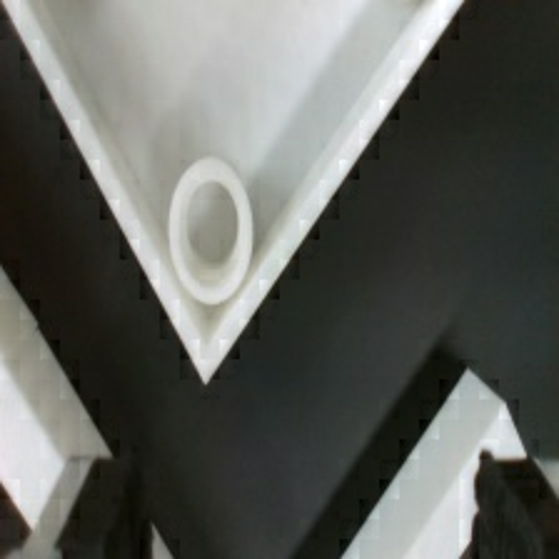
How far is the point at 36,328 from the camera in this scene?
174mm

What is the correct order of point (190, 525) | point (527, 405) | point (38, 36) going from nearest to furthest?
point (38, 36) < point (190, 525) < point (527, 405)

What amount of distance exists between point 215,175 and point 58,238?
0.07 metres

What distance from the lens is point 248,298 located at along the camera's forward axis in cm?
16.0

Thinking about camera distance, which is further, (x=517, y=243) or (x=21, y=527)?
(x=517, y=243)

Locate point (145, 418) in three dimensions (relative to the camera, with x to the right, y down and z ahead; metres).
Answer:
(-0.065, 0.038, 0.187)

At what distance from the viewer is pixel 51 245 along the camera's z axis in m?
0.17

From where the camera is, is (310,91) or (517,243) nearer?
(310,91)

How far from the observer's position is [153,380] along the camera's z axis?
0.19 m

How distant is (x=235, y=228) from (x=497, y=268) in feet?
0.45

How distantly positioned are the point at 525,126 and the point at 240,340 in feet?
0.51

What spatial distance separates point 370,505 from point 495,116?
0.13 m

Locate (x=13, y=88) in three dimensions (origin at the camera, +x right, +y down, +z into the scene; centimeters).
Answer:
(-11.3, -4.4, 16.5)

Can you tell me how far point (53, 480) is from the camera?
0.16 meters

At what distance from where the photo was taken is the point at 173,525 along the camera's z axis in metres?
0.19

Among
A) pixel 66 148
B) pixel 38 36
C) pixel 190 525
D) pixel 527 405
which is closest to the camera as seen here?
pixel 38 36

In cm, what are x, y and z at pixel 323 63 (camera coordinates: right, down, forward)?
(1.8, -5.5, 18.1)

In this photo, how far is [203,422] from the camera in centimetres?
19.1

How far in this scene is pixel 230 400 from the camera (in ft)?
0.63

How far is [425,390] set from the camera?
20.7 centimetres

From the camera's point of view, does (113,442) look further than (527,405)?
No

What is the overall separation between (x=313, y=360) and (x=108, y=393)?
0.10 metres
